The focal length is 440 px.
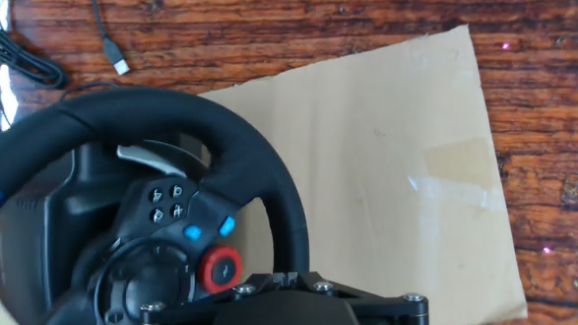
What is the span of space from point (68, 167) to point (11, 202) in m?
0.069

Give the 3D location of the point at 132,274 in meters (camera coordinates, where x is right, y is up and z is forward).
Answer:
(-0.105, -0.075, 0.298)

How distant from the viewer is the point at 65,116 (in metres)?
0.252

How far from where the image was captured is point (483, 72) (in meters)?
0.440

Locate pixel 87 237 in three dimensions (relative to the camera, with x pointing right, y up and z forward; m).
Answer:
(-0.153, -0.057, 0.337)

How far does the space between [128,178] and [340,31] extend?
0.819 ft

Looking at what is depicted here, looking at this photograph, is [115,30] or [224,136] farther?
[115,30]

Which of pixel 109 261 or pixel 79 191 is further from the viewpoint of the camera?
pixel 79 191

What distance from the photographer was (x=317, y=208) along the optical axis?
46.0 cm

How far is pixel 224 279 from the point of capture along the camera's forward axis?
0.341 metres

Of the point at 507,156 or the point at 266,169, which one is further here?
the point at 507,156

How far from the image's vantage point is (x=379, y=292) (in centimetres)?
46.2

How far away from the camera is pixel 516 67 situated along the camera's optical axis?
0.437 m

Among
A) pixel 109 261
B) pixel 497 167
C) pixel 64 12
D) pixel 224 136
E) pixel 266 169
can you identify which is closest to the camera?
pixel 109 261

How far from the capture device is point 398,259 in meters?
0.457

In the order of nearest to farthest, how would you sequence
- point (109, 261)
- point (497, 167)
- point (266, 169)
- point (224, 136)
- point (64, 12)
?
point (109, 261), point (224, 136), point (266, 169), point (497, 167), point (64, 12)

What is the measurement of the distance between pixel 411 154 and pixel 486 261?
13.3 cm

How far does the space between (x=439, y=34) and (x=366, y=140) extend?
0.124 meters

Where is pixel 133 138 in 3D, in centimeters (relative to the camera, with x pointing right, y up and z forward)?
(-10.2, 1.6, 29.2)

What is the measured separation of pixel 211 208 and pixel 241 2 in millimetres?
233

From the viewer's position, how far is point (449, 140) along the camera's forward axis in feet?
1.458

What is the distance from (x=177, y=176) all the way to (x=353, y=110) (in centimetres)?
20.5

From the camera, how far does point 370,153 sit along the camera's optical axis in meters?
0.451
